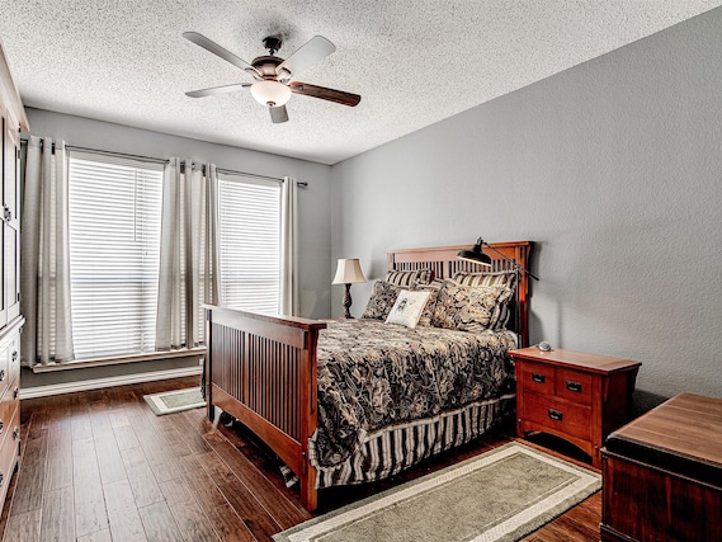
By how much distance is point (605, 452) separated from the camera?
1756mm

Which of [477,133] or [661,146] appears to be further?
[477,133]

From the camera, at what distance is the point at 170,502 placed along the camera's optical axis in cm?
204

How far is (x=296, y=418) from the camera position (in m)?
2.08

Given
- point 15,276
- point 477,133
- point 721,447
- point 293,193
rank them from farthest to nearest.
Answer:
1. point 293,193
2. point 477,133
3. point 15,276
4. point 721,447

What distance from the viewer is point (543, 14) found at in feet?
8.06

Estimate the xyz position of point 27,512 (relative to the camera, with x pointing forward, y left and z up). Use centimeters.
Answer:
(192, 159, -114)

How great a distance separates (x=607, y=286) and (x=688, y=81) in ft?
4.31

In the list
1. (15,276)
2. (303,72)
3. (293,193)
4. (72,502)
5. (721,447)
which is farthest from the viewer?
(293,193)

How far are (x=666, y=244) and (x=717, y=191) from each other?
38 centimetres

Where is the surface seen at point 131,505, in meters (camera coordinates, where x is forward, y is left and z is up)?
(2.00, 1.13, -1.15)

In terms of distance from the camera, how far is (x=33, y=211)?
11.9 ft

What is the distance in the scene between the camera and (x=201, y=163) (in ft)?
15.0

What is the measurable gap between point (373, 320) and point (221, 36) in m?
2.53

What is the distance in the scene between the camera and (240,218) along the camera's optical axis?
492 centimetres

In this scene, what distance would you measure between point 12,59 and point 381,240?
11.8ft

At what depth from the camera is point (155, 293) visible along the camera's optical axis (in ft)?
14.2

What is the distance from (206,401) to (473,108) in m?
3.46

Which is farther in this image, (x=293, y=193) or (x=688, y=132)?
(x=293, y=193)

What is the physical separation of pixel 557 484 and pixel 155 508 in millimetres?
2068

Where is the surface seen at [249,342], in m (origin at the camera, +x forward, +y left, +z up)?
(2.64, 0.72, -0.45)

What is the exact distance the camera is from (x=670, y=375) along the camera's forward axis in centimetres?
263

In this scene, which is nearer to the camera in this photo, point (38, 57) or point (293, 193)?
point (38, 57)
